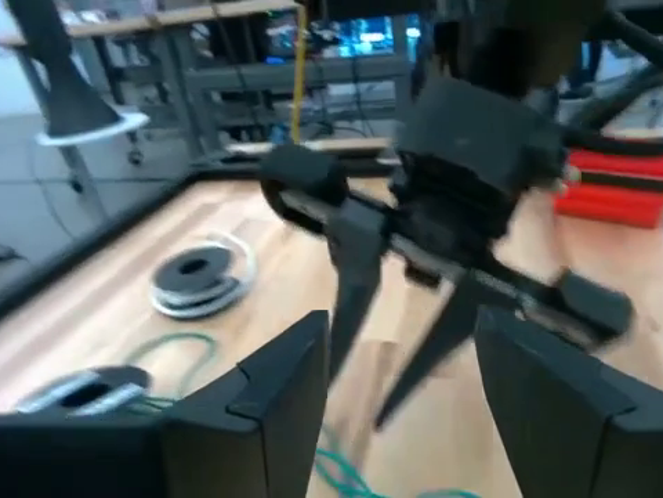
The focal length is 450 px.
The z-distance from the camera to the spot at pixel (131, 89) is 3524 millimeters.
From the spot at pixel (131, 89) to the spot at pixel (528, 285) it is 3893 millimeters.
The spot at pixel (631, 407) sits 57 millimeters from the camera.
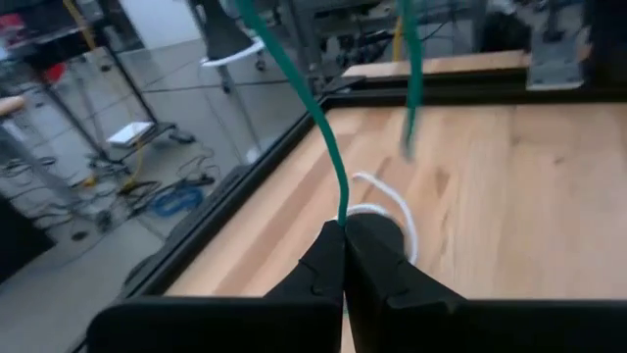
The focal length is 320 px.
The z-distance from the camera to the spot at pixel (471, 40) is 1743 millimeters.
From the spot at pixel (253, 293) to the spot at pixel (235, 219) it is 112 millimeters.
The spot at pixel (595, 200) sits 259 millimeters from the camera.
